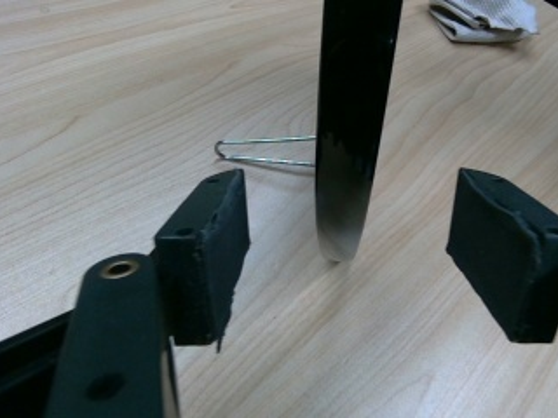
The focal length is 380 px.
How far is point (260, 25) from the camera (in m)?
0.309
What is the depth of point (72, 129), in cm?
21.1
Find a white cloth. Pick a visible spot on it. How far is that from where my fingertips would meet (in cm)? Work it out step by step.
Where the fingertips would meet: at (340, 192), depth ~ 10.8 cm
White cloth: at (475, 21), depth ~ 35.0 cm
Forward = object depth - fingertip depth = 35.0 - 10.8 = 24.2 cm
Right of the fingertips ~ 13.6 cm
Down from the fingertips ~ -17.0 cm
Total distance = sqrt(forward**2 + right**2 + down**2) = sqrt(24.2**2 + 13.6**2 + (-17.0)**2) = 32.6 cm
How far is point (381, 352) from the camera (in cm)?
17.6
